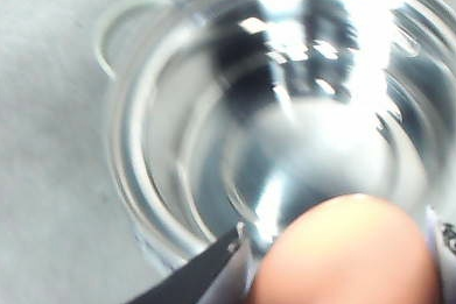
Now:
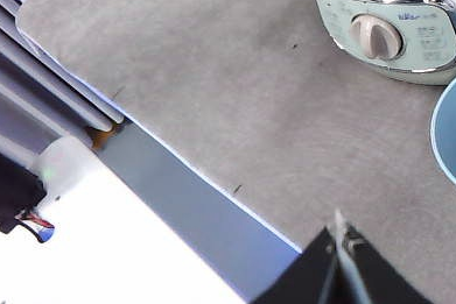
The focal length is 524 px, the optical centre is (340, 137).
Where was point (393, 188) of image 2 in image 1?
out of view
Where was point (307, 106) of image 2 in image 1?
[108, 296]
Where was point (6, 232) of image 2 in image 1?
out of view
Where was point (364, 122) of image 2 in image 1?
out of view
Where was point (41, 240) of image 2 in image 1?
out of view
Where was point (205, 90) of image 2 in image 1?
out of view
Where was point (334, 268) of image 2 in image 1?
on the gripper
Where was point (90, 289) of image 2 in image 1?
out of view
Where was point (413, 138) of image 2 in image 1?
out of view
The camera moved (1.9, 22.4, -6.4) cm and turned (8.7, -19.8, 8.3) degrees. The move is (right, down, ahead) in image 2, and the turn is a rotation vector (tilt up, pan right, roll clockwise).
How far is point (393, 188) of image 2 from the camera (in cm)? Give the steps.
Same point in image 1: out of view, so can't triangulate
Depth by eye: about 39.8 cm
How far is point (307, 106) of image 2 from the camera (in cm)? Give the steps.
Same point in image 1: (108, 296)
Lens distortion: small
Without the rotation = (108, 296) rotated by (-8.7, 19.8, -8.3) degrees = (325, 390)
Disparity in y = 390 - 106 = 284 px
Pixels from centre = 390 - 137 = 253 px
Depth = (focal length * move down - pixels from centre * move ahead) / disparity = (524 * 22.4 - 253 * (-6.4)) / 284 = (11737.6 - (-1619.2)) / 284 = 13356.8 / 284 = 47.0 cm
